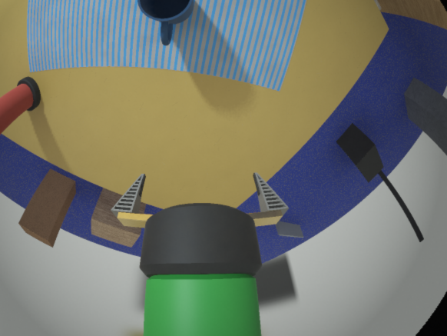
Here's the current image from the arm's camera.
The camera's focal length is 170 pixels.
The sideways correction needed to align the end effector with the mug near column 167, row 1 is 2 inches to the left.
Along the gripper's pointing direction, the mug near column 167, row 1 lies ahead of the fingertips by 9 inches.
